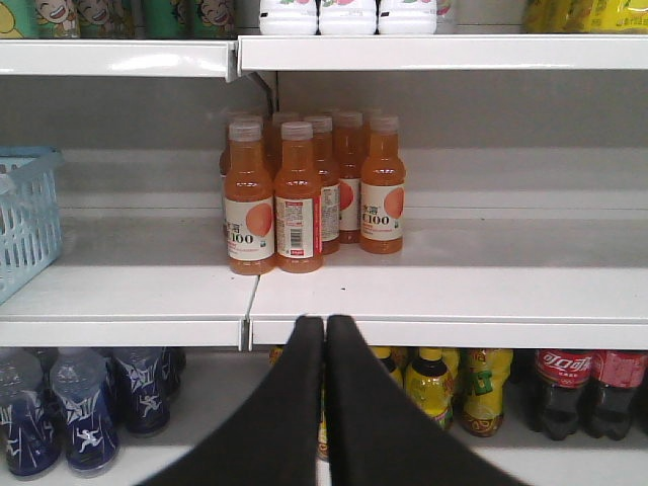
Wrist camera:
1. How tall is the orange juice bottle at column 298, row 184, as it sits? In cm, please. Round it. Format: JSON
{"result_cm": 19}
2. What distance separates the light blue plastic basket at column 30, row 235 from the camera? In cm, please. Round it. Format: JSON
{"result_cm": 64}
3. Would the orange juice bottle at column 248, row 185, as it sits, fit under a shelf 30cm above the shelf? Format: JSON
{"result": true}
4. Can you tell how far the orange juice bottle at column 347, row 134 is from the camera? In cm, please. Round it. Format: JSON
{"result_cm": 73}
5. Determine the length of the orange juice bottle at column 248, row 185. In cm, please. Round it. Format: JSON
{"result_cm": 20}
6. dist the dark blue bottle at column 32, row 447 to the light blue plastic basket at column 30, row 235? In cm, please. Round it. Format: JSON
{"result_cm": 31}
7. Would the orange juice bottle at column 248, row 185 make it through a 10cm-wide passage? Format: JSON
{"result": true}
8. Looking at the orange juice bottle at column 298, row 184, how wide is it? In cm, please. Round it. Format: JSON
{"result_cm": 6}
